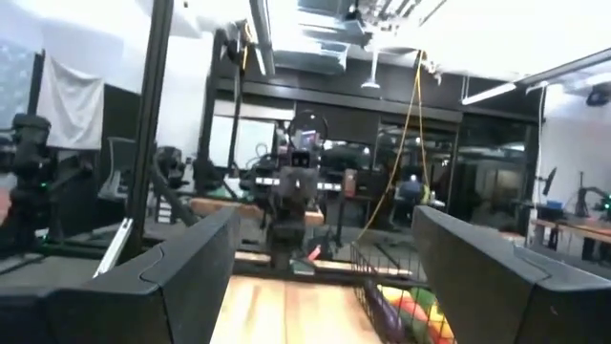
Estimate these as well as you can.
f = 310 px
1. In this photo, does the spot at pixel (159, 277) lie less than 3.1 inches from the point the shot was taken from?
yes
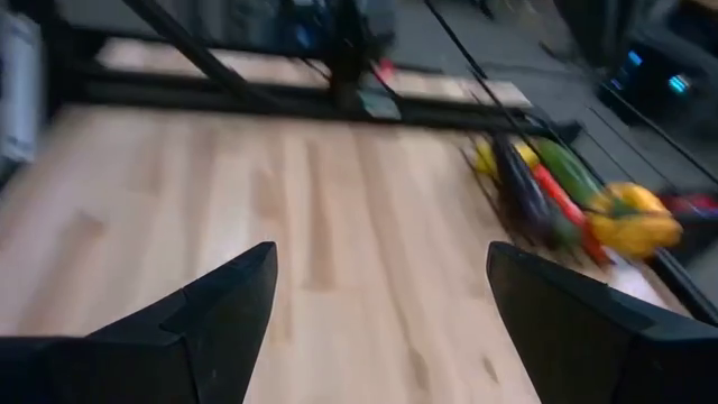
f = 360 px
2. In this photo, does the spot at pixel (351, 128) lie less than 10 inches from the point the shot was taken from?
no
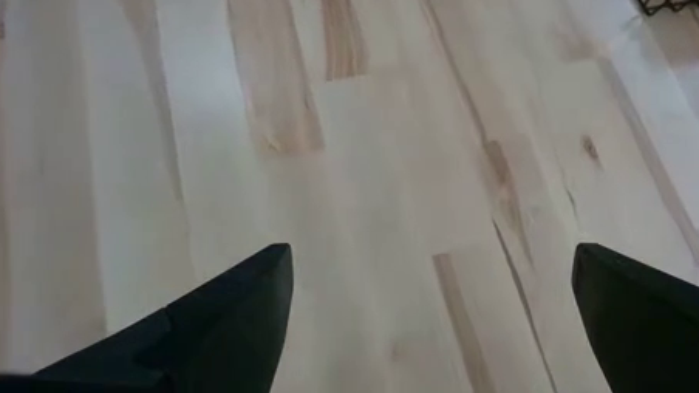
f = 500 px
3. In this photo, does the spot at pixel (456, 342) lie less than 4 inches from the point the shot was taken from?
no
